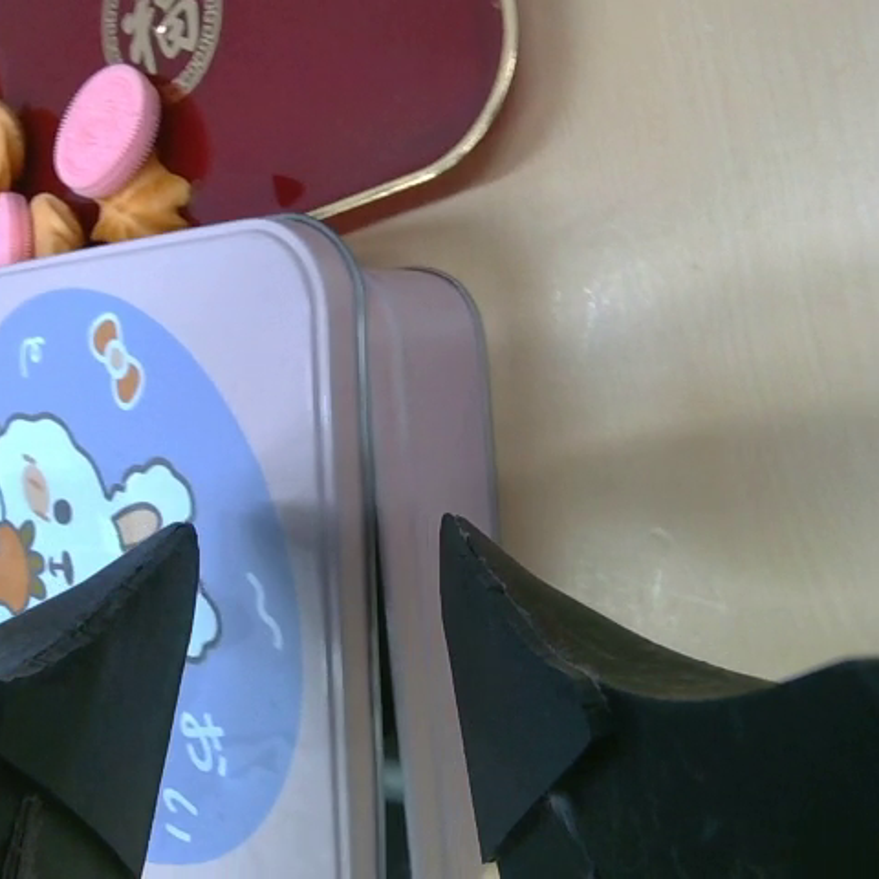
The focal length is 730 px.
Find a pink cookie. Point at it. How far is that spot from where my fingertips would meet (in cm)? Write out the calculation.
Where the fingertips would meet: at (317, 538), depth ~ 14.9 cm
Pink cookie: at (108, 127), depth ~ 23.2 cm
Ahead = object depth - fingertip depth = 23.2 - 14.9 = 8.3 cm
Right of the fingertips ~ -7.0 cm
Down from the fingertips ~ -12.2 cm
Total distance = sqrt(ahead**2 + right**2 + down**2) = sqrt(8.3**2 + (-7.0)**2 + (-12.2)**2) = 16.3 cm
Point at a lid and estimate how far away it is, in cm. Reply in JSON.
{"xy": [129, 389], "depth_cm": 17.6}
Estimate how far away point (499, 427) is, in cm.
19.5
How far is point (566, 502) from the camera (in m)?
0.188
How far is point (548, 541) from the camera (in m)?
0.193
